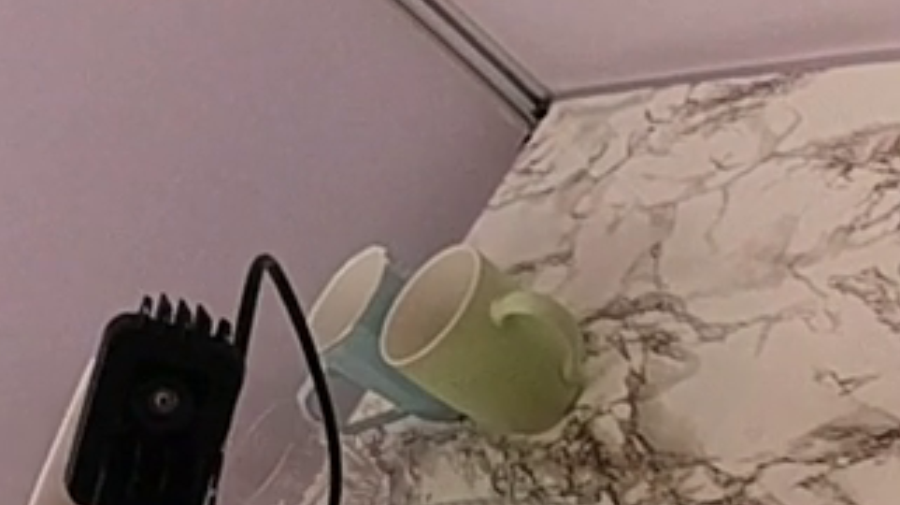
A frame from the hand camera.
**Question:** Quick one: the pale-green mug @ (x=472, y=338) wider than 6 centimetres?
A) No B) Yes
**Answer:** B) Yes

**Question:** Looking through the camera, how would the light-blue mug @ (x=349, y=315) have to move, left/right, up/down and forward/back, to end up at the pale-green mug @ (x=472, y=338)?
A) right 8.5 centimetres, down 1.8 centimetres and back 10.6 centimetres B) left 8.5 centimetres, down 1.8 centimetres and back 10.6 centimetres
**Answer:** A) right 8.5 centimetres, down 1.8 centimetres and back 10.6 centimetres

